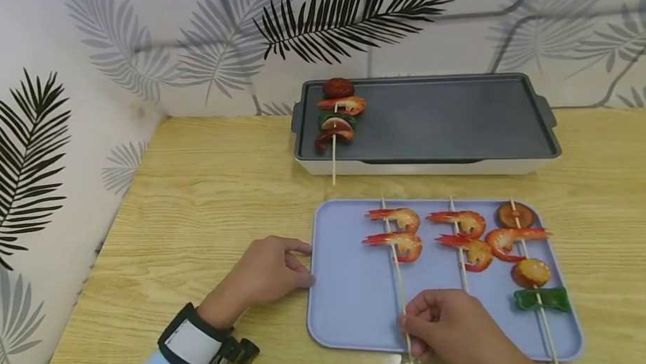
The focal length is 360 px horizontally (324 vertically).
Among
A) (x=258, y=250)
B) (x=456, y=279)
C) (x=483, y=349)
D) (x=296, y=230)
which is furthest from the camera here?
(x=296, y=230)

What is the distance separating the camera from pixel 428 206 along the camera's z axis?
0.529 meters

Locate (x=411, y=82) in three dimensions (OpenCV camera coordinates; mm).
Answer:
(152, -192, 637)

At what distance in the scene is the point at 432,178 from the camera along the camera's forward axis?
1.886ft

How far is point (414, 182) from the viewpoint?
1.883 ft

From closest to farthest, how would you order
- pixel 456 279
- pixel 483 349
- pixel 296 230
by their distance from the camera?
pixel 483 349 → pixel 456 279 → pixel 296 230

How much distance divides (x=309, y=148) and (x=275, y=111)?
173 mm

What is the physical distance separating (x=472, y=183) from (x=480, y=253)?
12.4 centimetres

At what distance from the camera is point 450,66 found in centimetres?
59.0

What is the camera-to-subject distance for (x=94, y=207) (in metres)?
0.534

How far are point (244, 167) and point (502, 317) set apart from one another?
441mm

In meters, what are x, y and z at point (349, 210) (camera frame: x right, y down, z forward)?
(0.038, 0.046, 0.535)

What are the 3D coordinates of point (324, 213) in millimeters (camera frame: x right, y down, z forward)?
(2, 51, 536)

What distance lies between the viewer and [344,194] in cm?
57.0

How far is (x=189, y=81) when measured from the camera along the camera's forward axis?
23.40 inches

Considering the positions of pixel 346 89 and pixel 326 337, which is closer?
pixel 326 337

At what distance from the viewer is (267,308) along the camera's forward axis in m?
0.477

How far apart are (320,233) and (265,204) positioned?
4.46 inches

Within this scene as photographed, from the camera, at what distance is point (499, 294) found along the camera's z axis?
0.466 meters

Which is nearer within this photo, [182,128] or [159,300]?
[159,300]

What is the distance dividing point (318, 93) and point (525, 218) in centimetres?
36.7

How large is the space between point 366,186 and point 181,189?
30.9 cm

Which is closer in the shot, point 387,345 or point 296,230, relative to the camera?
point 387,345
